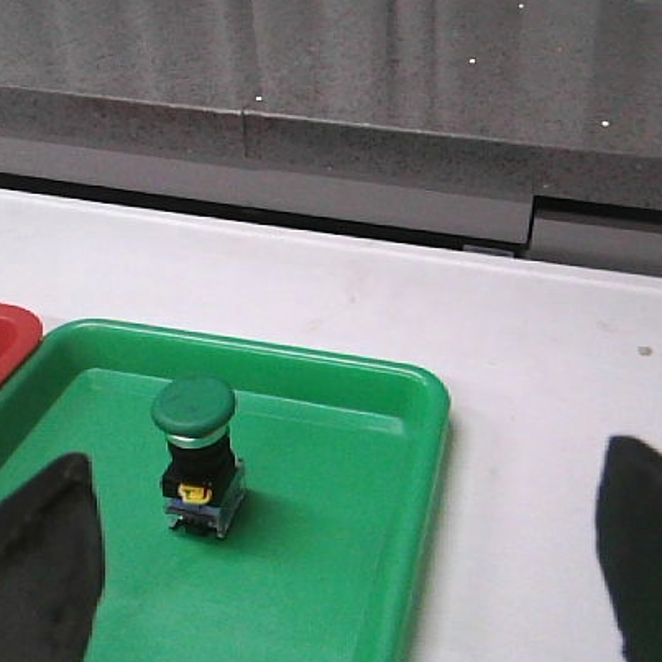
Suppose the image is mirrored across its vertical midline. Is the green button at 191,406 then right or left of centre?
right
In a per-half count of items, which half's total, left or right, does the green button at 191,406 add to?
left
